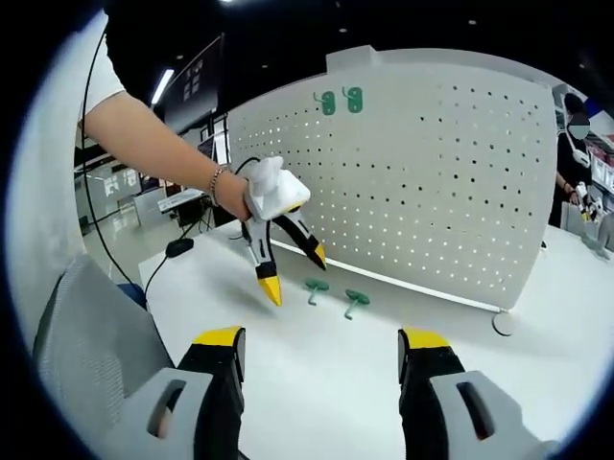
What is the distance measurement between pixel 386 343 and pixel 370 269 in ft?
0.528

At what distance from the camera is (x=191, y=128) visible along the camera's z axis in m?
0.686

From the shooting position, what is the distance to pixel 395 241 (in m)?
0.321

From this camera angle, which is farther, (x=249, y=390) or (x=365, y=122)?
(x=365, y=122)

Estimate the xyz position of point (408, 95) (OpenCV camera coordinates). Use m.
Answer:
(0.128, -0.200, 0.217)

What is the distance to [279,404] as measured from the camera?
0.163 metres

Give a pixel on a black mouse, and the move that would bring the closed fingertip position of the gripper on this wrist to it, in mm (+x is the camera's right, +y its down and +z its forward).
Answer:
(177, 247), offset (-420, -20, 361)

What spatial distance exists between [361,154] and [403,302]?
0.826ft

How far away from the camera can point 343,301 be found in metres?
0.322

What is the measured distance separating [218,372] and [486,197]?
0.327 meters

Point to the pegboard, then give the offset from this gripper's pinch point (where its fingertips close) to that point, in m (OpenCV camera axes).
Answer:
(413, 172), offset (0.126, -0.147, 0.135)

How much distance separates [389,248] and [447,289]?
0.130 meters

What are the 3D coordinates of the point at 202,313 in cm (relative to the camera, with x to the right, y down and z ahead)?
(-20.0, 13.6, 29.2)

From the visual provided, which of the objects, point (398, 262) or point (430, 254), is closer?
point (430, 254)

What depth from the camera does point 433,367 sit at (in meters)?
0.061

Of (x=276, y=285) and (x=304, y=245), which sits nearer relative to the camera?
(x=276, y=285)

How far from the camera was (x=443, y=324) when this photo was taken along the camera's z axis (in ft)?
0.808

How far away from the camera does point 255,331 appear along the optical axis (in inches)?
10.52

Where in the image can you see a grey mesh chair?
(86,326)

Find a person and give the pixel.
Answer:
(576, 163)

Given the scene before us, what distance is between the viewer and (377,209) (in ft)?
1.056
